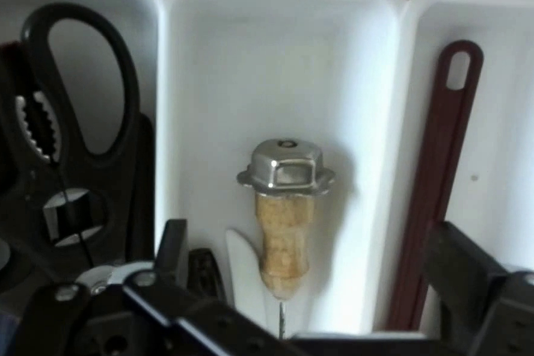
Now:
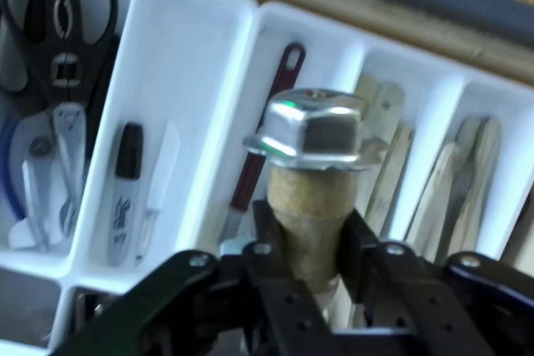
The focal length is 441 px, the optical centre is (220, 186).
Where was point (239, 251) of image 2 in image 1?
on the gripper
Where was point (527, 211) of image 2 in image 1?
out of view
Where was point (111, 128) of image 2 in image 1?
hidden
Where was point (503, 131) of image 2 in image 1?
out of view
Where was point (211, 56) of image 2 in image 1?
[312, 103]
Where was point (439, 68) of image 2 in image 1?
out of view
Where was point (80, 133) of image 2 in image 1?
hidden
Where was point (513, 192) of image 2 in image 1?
out of view
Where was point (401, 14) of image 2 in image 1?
out of view
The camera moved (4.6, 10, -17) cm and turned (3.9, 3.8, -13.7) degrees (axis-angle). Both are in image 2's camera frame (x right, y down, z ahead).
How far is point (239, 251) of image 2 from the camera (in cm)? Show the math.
Match in image 1: it moves with the camera, so can't triangulate
Estimated depth ≈ 13.2 cm
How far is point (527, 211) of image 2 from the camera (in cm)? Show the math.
Match in image 1: out of view, so can't triangulate
Estimated depth ≈ 42.6 cm
